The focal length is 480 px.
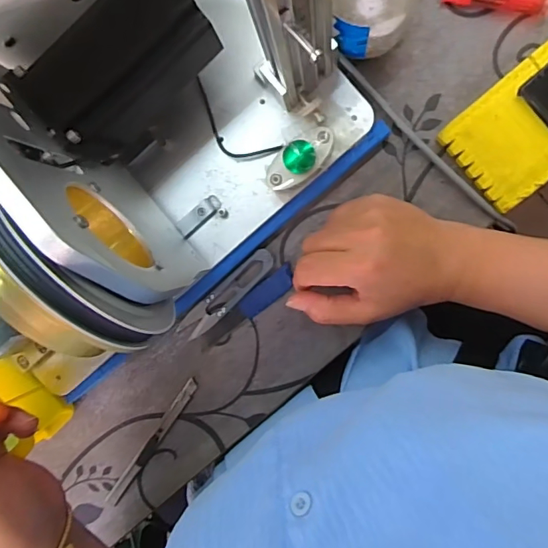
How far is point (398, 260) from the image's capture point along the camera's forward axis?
0.324m

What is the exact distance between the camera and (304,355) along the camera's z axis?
0.404m

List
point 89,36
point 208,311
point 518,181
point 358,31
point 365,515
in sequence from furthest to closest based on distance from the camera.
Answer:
point 208,311 → point 518,181 → point 358,31 → point 89,36 → point 365,515

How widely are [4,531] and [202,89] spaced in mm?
330

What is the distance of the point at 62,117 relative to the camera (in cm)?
28.7

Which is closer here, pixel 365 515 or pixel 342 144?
pixel 365 515

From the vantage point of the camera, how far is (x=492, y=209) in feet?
1.233

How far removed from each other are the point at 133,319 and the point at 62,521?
0.640ft

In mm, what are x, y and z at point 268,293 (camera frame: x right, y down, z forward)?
(-5, 17, 406)

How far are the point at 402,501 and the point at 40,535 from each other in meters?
0.234

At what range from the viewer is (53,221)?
0.659ft

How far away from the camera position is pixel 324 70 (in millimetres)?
358

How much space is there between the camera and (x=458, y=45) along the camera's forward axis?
0.375 meters

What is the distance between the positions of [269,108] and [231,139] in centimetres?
3.8

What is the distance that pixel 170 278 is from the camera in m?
0.277

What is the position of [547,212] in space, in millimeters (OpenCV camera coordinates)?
(577, -129, 1013)

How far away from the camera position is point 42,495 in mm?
330

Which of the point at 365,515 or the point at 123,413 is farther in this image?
the point at 123,413

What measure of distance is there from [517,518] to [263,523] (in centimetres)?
13.3

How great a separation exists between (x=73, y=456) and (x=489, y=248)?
1.307 feet

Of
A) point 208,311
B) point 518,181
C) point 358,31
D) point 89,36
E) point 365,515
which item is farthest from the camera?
point 208,311

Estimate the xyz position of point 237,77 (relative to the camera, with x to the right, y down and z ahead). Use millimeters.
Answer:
(-28, -151, 370)
